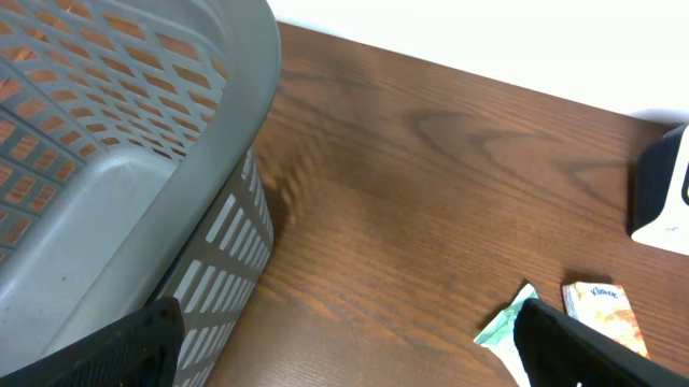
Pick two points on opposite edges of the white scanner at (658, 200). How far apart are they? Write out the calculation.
Physical size ≈ 12.3 cm
Edge pixels: (658, 141), (658, 247)
Apparent size = 247 − 141 = 106 px
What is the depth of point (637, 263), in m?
0.386
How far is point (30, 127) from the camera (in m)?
0.316
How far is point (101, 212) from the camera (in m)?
0.388
